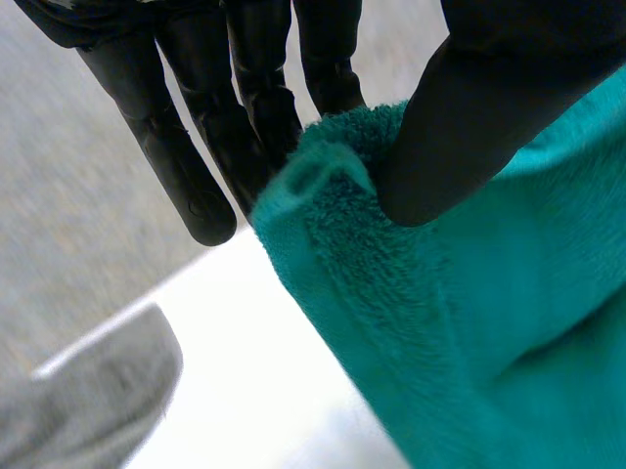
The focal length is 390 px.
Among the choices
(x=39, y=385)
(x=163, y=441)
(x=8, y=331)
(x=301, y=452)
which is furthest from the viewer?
(x=8, y=331)

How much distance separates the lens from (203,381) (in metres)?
0.380

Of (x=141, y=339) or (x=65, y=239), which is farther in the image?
(x=65, y=239)

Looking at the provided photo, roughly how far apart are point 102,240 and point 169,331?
0.801 ft

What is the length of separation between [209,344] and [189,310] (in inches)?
4.73

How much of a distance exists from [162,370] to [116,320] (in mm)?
292

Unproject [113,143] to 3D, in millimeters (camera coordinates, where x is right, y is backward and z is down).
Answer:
(-325, -620, -154)

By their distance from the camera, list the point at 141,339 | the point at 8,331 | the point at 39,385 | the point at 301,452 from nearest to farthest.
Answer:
the point at 301,452
the point at 39,385
the point at 141,339
the point at 8,331

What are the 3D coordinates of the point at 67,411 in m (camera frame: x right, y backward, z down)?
(-0.249, -0.383, 0.176)

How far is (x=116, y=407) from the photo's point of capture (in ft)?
1.207

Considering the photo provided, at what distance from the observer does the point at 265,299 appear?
1.522 feet

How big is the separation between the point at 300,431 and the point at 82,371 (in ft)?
0.922

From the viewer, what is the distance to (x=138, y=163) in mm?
642

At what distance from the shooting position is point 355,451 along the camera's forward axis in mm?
251

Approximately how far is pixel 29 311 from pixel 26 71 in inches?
14.40

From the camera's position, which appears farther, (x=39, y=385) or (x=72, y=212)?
(x=72, y=212)

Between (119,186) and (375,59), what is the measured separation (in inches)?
22.46

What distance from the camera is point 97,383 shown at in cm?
40.3

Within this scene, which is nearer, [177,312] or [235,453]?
[235,453]

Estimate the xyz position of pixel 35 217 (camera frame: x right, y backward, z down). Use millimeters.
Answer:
(-431, -590, -32)

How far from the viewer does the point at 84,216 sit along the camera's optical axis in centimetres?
62.0

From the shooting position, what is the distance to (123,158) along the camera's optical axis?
63.1 centimetres

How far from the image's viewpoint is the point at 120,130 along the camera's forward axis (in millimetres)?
621
